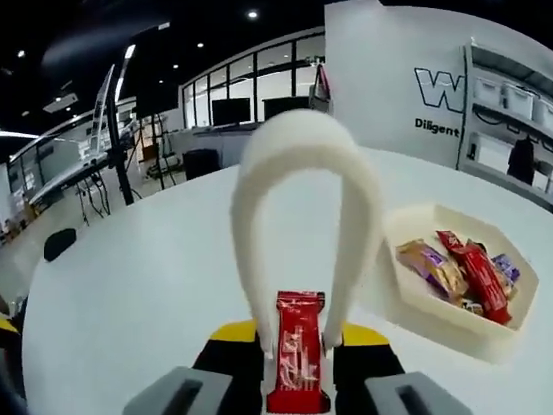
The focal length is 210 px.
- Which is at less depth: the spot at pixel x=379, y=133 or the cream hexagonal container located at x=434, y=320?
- The cream hexagonal container located at x=434, y=320 is the nearer one.
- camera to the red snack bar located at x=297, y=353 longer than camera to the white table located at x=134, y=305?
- no
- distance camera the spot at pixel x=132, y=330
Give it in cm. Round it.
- Close to 13 centimeters.
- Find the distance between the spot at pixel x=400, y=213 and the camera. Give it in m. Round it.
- The spot at pixel x=400, y=213 sits about 0.23 meters away.
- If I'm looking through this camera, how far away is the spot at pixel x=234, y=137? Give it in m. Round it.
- Close to 2.02 meters.
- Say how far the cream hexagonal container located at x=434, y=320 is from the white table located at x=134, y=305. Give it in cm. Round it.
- Roughly 28 centimeters.
